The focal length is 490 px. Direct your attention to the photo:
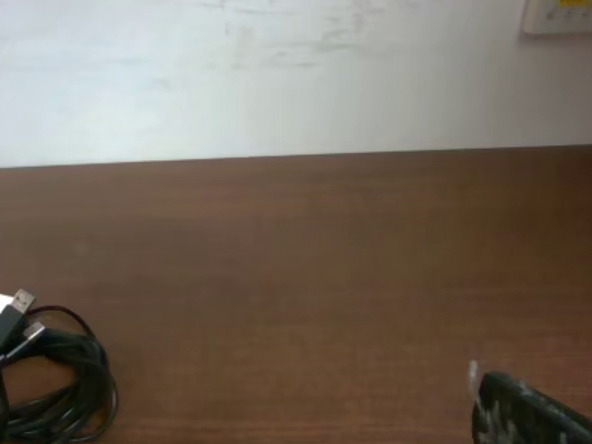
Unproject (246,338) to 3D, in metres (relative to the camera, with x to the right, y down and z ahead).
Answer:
(-0.036, 0.083, 0.346)

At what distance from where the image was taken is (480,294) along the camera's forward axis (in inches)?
15.56

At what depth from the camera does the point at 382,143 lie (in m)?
0.64

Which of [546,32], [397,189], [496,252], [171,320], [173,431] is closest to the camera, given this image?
[173,431]

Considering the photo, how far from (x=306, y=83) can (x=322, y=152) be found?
0.09 meters

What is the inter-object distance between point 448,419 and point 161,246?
27.7 cm

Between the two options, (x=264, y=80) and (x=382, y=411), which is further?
(x=264, y=80)

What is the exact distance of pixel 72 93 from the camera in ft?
1.84

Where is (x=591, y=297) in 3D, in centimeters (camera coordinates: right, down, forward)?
(22.3, 5.8, 39.6)

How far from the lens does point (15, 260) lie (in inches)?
16.48

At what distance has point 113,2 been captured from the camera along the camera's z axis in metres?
0.52

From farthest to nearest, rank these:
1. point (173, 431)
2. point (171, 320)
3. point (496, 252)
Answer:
point (496, 252)
point (171, 320)
point (173, 431)

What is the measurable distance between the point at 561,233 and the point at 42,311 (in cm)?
46.2

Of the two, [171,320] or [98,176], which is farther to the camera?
[98,176]

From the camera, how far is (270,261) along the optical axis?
0.43 m

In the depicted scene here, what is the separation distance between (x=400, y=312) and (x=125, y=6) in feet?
1.43

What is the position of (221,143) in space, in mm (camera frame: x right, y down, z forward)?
(-97, -101, 615)

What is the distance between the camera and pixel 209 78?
1.883 ft

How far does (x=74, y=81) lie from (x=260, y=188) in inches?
10.20

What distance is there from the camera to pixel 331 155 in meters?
0.64

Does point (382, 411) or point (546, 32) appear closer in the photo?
point (382, 411)

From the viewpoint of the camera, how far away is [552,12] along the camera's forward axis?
0.58m

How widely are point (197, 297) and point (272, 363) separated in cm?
9.1
